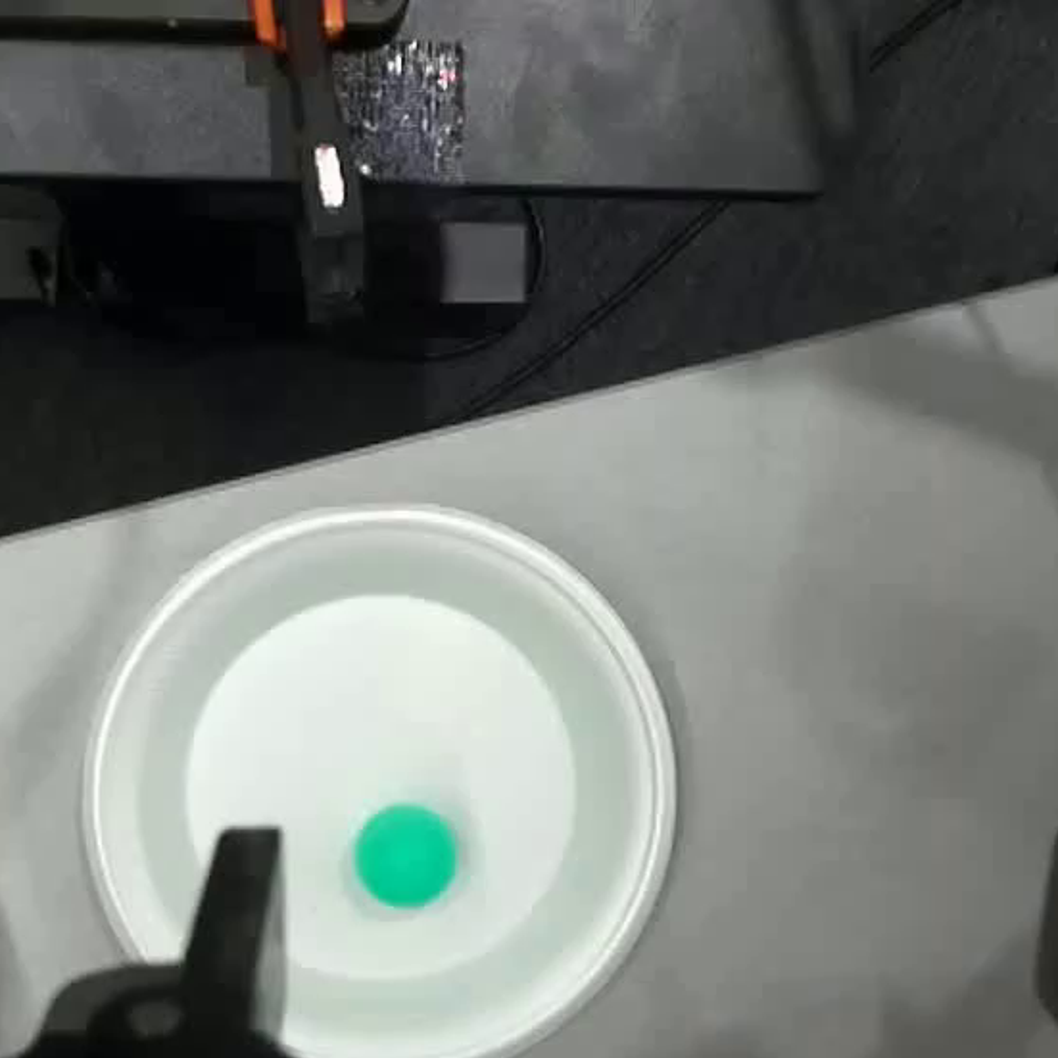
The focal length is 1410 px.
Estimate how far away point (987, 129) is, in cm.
131.5
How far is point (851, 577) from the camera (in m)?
0.557
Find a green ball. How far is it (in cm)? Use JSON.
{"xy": [408, 838], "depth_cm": 52.5}
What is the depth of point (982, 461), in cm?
55.5
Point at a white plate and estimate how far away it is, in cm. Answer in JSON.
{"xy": [383, 665], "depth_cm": 55.0}
